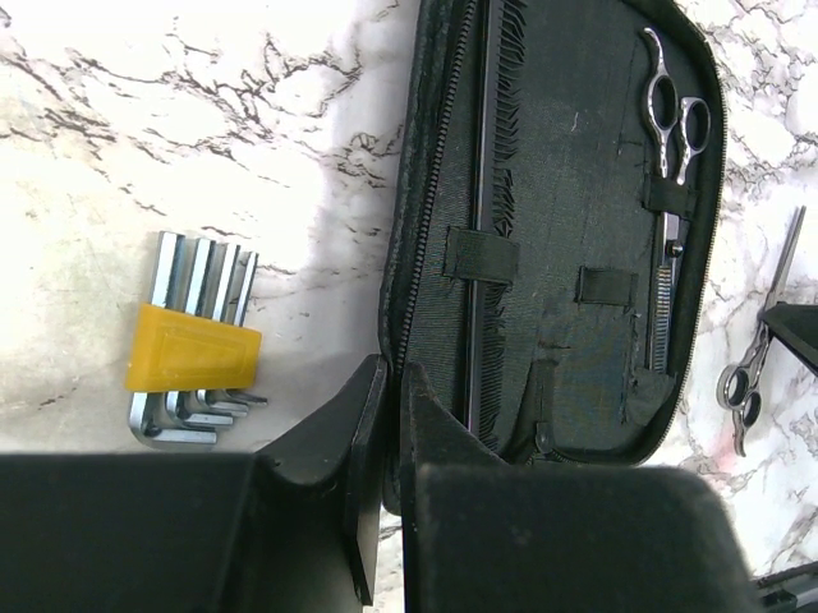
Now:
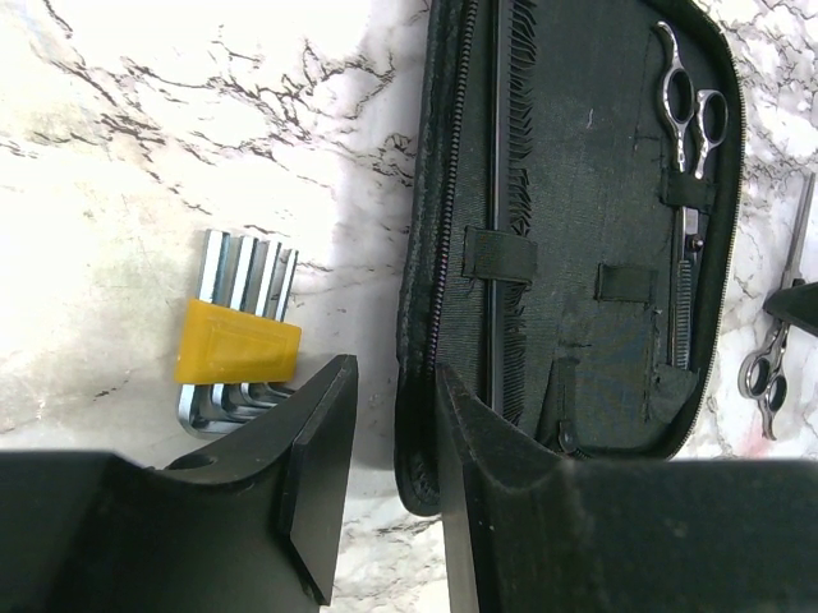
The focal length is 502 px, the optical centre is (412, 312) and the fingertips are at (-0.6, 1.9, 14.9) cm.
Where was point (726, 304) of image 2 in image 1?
[703, 309]
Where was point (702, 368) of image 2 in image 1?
[679, 372]
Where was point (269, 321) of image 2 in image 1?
[227, 326]
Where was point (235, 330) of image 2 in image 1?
[191, 335]
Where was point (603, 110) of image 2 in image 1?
[589, 114]
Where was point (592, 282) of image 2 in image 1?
[573, 285]
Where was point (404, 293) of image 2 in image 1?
[384, 291]
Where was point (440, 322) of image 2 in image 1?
[413, 323]
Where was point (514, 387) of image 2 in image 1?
[492, 387]
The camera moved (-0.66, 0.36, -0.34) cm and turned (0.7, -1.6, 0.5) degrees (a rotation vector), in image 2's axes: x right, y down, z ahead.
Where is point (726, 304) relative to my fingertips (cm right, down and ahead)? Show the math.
Match in image 1: (703, 309)
Lens distortion: small
Without the rotation = (703, 309) rotated by (-0.7, 1.6, -0.5) degrees = (722, 312)
Shift in y = 312 - 304 = 8 px, too small to triangulate
Depth by eye: about 27.8 cm
Right of the camera: about 17.6 cm
Down from the camera: about -0.5 cm
Offset = (right, down, depth) - fingertips = (17.6, -0.5, 27.8) - (-0.6, 1.9, 14.9) = (18.2, -2.4, 12.9) cm
Is that point where the fingertips would close? no
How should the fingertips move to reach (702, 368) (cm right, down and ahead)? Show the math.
Match in image 1: (679, 372)
Lens distortion: small
Without the rotation = (679, 372) rotated by (-0.7, 1.6, -0.5) degrees = (698, 377)
Shift in y = 377 - 368 = 9 px, too small to triangulate
Depth by eye: about 24.7 cm
Right of the camera = (x - centre x) * depth / focal length = (702 - 412) * 24.7 / 502 = 14.3 cm
Down from the camera = (y - centre y) * depth / focal length = (368 - 312) * 24.7 / 502 = 2.8 cm
Offset = (right, down, depth) - fingertips = (14.3, 2.8, 24.7) - (-0.6, 1.9, 14.9) = (14.9, 0.9, 9.8) cm
Is that point where the fingertips would close? no
